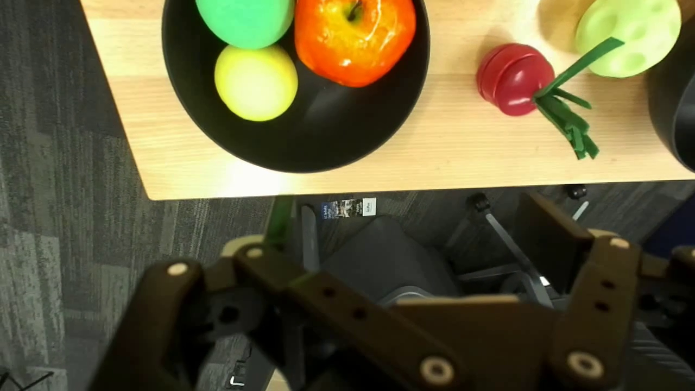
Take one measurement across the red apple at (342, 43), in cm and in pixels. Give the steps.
True size ≈ 6.8 cm
Edge pixels: (295, 43), (410, 43)
Size in pixels = 410 - 295 = 115 px
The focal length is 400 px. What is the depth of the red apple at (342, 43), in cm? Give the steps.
Distance = focal length × true size / size in pixels = 400 × 6.8 / 115 = 23.7 cm
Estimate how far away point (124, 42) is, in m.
0.299
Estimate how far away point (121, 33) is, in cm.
29.5
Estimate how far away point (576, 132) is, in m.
0.265
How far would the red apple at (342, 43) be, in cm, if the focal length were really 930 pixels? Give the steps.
Distance = focal length × true size / size in pixels = 930 × 6.8 / 115 = 55.0 cm
